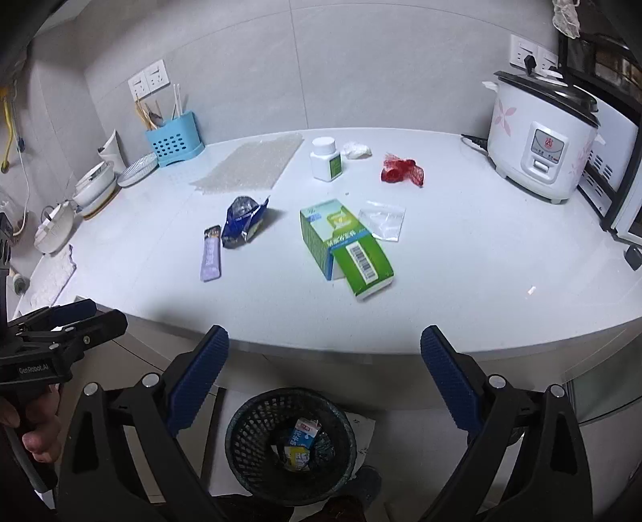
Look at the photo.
If the white bottle at (326, 159) were pulled directly toward the purple wrapper, would it move to the right or left in the image?
Answer:
Left
Suppose the camera faces due south. Is the white bottle at (326, 159) on the east or west side of the purple wrapper?
Answer:
West
Going by the picture, should the blue utensil holder at (174, 140) be shifted right or left to make it less off-centre?
Answer:
Right
If the blue utensil holder at (174, 140) slid sideways at a constant speed, which way, right or left, would get it out of the photo later?
Answer:
Right
